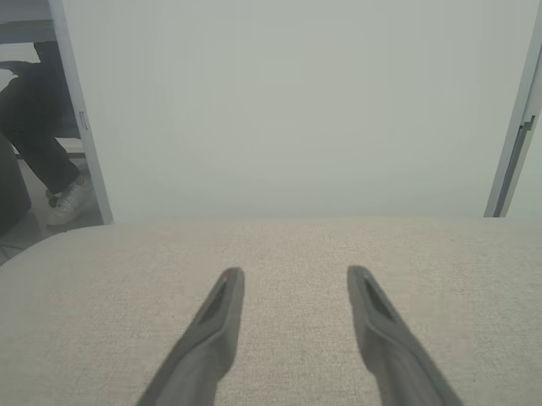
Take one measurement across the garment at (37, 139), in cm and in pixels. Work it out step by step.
True size ≈ 48.3 cm
Endpoints: (21, 72), (50, 191)
Apparent size = √((50 − 21)² + (191 − 72)²) = 122 px
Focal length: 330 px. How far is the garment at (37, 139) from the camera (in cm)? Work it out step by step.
Depth = focal length × true size ÷ apparent size = 330 × 48.3 ÷ 122 = 130.6 cm
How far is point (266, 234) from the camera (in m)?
0.448
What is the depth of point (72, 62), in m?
0.635
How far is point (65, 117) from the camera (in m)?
1.362
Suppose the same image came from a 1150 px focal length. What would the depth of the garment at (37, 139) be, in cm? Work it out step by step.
Depth = focal length × true size ÷ apparent size = 1150 × 48.3 ÷ 122 = 455.3 cm
